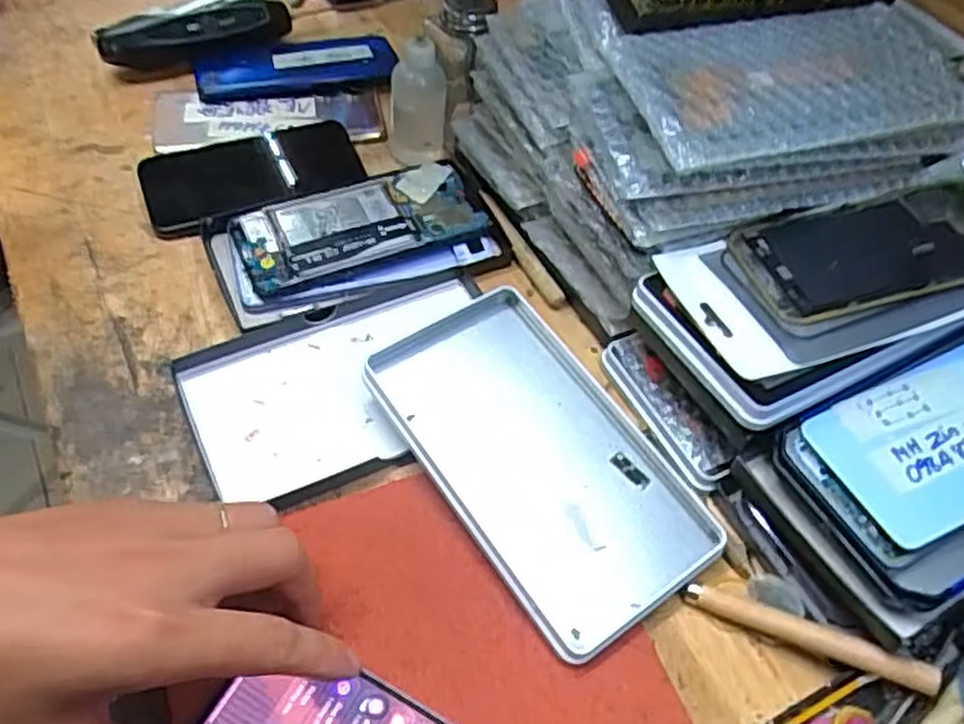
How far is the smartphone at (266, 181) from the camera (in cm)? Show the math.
Edge pixels: (144, 202), (354, 145)
Physical size across the view ≈ 14.7 cm
Size in the image = √((354 - 144)² + (202 - 145)²) = 218 px
Focal length ≈ 760 px
Depth = focal length · physical size / size in the image = 760 · 14.7 / 218 = 51.2 cm
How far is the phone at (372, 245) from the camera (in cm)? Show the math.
Edge pixels: (219, 283), (484, 208)
Physical size across the view ≈ 17.4 cm
Size in the image = √((484 - 219)² + (283 - 208)²) = 275 px
Depth = focal length · physical size / size in the image = 760 · 17.4 / 275 = 48.1 cm
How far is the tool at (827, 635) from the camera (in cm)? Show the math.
Edge pixels: (684, 590), (943, 683)
Physical size across the view ≈ 12.2 cm
Size in the image = √((943 - 684)² + (683 - 590)²) = 275 px
Depth = focal length · physical size / size in the image = 760 · 12.2 / 275 = 33.7 cm
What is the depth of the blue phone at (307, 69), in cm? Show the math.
Edge pixels: (194, 79), (397, 59)
Physical size across the view ≈ 15.9 cm
Size in the image = √((397 - 194)² + (79 - 59)²) = 204 px
Depth = focal length · physical size / size in the image = 760 · 15.9 / 204 = 59.2 cm
